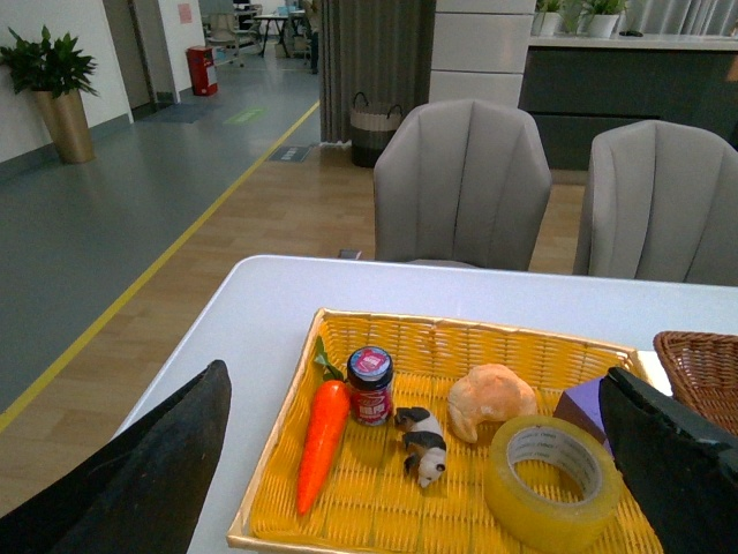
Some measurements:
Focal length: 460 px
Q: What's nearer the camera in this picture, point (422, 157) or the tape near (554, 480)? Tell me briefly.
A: Should be the tape near (554, 480).
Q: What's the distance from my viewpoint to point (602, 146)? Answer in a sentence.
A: That's 96.3cm.
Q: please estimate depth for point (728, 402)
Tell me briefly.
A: Looks like 52.9cm.
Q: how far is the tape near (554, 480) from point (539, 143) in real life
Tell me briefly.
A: Around 77.3cm.
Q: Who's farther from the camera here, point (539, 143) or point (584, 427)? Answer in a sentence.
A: Point (539, 143) is the more distant one.
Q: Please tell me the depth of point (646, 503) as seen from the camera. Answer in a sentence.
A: Point (646, 503) sits about 8.5cm away.
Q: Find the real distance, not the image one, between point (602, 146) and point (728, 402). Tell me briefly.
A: Roughly 61.4cm.
